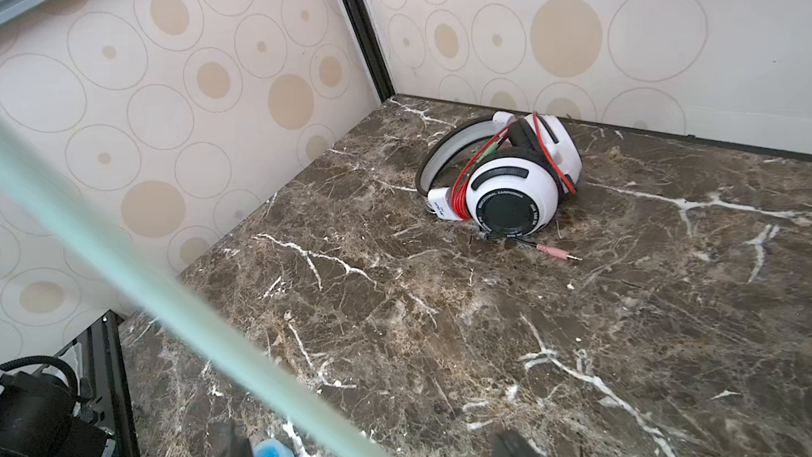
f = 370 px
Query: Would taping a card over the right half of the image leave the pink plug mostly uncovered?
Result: no
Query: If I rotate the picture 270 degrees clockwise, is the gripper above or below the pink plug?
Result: below
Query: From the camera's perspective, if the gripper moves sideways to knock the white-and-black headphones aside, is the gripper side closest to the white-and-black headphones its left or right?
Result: right
